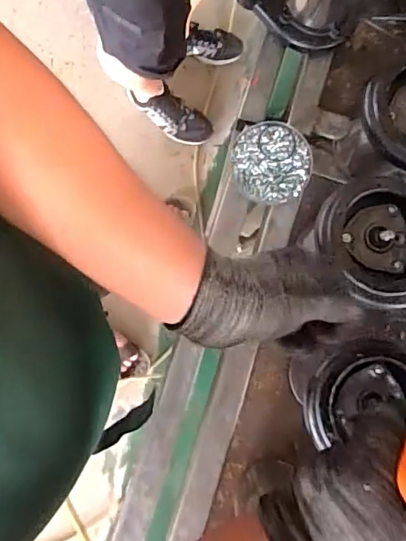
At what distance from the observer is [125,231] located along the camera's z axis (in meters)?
0.33

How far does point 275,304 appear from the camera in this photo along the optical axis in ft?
1.20

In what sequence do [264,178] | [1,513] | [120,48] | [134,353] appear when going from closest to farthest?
[1,513] < [264,178] < [120,48] < [134,353]

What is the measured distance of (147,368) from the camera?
1.41 m

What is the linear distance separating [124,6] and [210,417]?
614 millimetres

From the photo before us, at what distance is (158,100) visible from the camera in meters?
1.39

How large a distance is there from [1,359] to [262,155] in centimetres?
44.6

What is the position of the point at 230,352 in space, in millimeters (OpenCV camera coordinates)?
(35, 101, 681)

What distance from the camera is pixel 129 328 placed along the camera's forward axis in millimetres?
1451

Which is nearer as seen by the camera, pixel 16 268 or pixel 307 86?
pixel 16 268

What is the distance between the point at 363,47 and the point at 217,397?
1.692 ft

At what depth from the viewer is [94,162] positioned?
1.040ft

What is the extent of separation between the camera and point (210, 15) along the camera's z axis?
4.637ft

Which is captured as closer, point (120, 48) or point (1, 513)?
point (1, 513)

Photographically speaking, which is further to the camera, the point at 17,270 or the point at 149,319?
the point at 149,319

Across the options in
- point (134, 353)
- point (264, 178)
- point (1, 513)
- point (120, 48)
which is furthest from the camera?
point (134, 353)

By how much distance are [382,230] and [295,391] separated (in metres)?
0.25

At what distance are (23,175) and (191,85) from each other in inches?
50.67

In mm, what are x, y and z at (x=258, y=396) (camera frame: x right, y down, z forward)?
(69, 151, 668)

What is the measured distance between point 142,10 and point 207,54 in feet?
2.40

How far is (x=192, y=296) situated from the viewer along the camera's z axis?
1.169 feet

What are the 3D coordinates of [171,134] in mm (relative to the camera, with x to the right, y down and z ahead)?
(-90, -394, 1426)

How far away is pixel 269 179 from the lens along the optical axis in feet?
2.13
